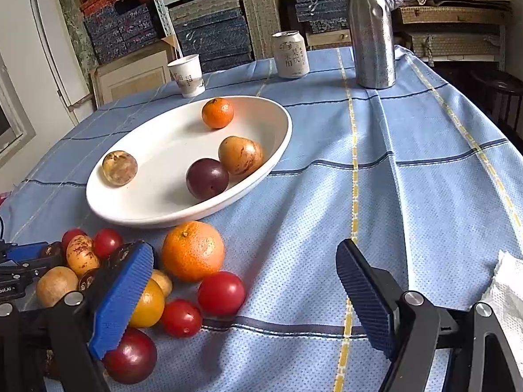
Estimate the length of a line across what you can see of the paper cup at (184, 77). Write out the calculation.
Physical span: about 5.9 cm
Edges: (175, 81), (201, 72)
Span in pixels = sqrt((201 - 175)^2 + (81 - 72)^2) = 28 px
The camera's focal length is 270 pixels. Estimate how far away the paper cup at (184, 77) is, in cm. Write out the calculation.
Distance from the camera = focal length * physical span / span in pixels = 270 * 5.9 / 28 = 56.9 cm
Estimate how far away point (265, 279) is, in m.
0.174
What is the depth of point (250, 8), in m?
1.205
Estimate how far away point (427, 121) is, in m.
0.279
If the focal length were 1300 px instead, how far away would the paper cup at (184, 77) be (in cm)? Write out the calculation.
Distance from the camera = focal length * physical span / span in pixels = 1300 * 5.9 / 28 = 273.9 cm
